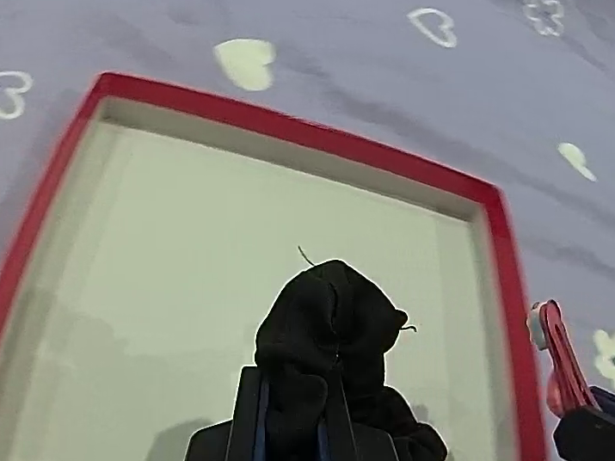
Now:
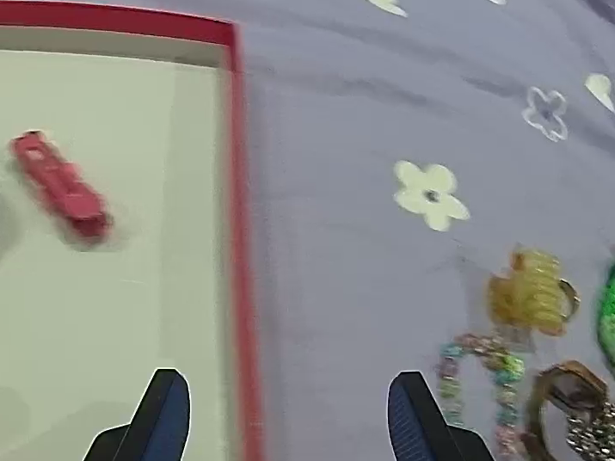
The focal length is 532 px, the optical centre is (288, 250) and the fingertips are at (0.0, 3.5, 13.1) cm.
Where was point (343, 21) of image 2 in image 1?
[555, 184]
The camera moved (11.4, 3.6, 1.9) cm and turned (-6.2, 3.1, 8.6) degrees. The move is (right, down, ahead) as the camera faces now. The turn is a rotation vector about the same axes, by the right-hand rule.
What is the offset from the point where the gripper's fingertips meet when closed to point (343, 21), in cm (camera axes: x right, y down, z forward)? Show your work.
In image 1: (555, 184)
Lens distortion: too large to triangulate
Estimated depth ~ 30.1 cm
Right of the camera ~ 3.4 cm
Down from the camera ~ -14.0 cm
Offset = (right, down, depth) - fingertips = (3.4, -14.0, 30.1) - (0.0, 3.5, 13.1) = (3.4, -17.5, 17.0) cm
Would closing now pinch that exact spot? no
